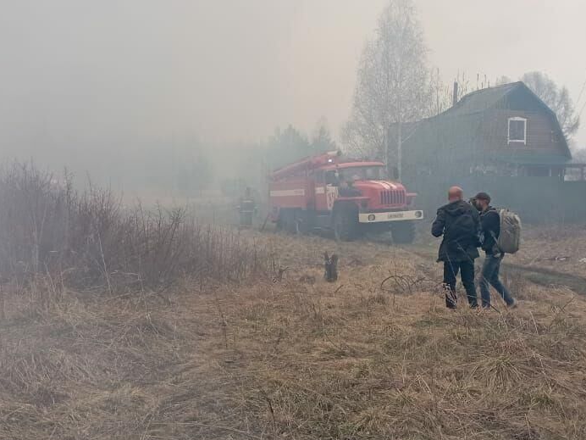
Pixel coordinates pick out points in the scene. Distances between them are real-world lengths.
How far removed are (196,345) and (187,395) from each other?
1.25 meters

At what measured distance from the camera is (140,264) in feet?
27.4

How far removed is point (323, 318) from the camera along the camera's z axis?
6.54 meters

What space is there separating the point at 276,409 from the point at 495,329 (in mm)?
2419

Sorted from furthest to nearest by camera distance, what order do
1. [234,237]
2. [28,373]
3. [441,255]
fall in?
[234,237]
[441,255]
[28,373]

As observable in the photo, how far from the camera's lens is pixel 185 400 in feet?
15.0

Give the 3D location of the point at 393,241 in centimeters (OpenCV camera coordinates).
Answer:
(285, 60, 1762)

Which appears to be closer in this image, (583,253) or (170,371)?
(170,371)

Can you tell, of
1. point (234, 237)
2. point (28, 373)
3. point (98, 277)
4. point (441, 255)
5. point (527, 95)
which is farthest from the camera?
point (527, 95)

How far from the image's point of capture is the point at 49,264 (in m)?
8.39

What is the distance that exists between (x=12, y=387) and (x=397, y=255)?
33.5 feet

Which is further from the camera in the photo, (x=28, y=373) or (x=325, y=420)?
(x=28, y=373)

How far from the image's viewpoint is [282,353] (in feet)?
18.1

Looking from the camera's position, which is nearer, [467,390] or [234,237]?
[467,390]

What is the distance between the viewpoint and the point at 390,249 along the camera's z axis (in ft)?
50.6

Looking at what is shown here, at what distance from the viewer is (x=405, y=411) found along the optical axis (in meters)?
4.20

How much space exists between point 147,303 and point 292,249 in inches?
291

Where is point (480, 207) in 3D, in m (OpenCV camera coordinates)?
(2.19, -0.15, 7.21)

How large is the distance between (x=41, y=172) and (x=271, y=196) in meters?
11.7

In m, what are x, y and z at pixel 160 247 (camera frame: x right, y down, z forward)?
(-1.80, 0.39, 8.83)

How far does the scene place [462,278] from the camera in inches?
274

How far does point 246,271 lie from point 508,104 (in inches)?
877

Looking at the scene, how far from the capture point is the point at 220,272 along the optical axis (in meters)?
9.19
